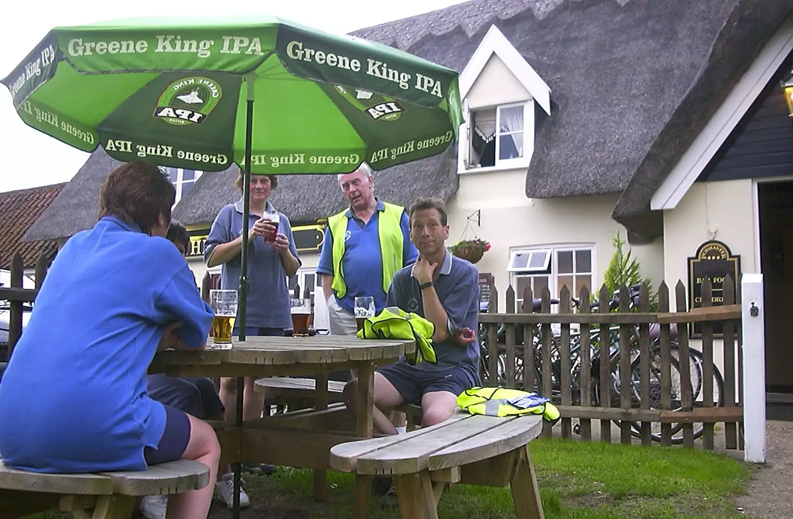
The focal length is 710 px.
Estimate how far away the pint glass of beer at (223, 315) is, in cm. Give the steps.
Edges: (223, 289), (223, 349)
Real size ~ 21.6 cm
Size in pixels = 349 - 289 = 60 px
Depth = focal length * real size / size in pixels = 710 * 21.6 / 60 = 255.6 cm
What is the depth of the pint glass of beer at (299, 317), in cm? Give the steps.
Edges: (300, 298), (301, 336)
Real size ~ 18.1 cm
Size in pixels = sqrt((301 - 300)**2 + (336 - 298)**2) = 38 px
Depth = focal length * real size / size in pixels = 710 * 18.1 / 38 = 338.2 cm
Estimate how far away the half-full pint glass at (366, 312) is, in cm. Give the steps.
Edges: (357, 296), (361, 329)
Real size ~ 16.2 cm
Size in pixels = sqrt((361 - 357)**2 + (329 - 296)**2) = 33 px
Depth = focal length * real size / size in pixels = 710 * 16.2 / 33 = 348.5 cm
